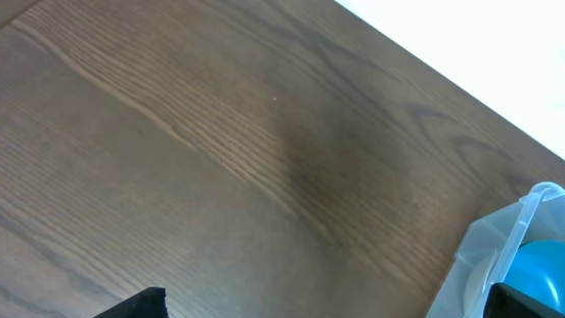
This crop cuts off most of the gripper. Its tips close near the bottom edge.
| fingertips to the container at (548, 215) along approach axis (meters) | 0.28 |
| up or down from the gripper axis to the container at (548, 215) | down |
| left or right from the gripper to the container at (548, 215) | right |
